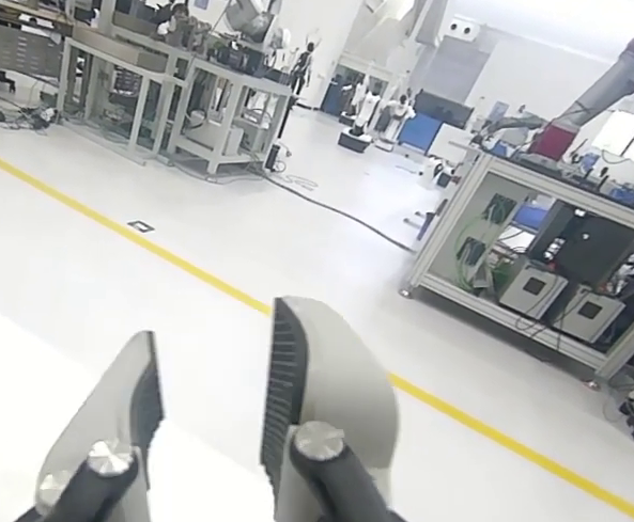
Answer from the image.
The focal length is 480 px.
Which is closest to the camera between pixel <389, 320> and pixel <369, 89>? pixel <389, 320>
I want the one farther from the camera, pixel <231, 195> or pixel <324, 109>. pixel <324, 109>
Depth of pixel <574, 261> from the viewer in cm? 320
